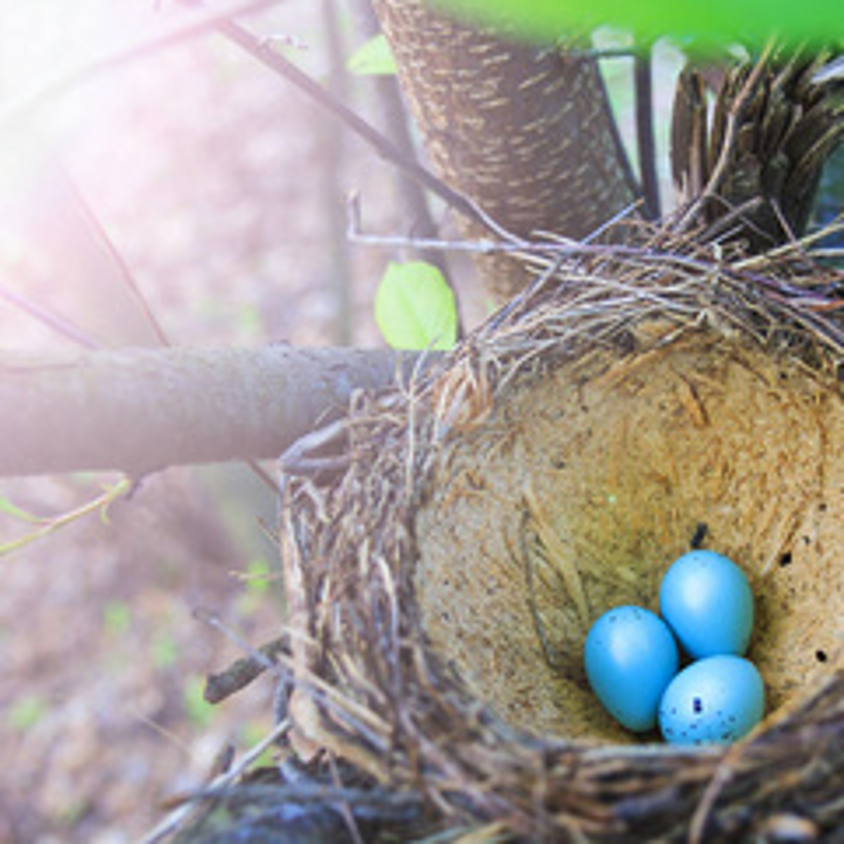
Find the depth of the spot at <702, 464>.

32.1 centimeters.

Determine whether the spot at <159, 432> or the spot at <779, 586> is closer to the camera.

The spot at <159, 432>.

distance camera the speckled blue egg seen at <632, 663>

30.2 centimeters.

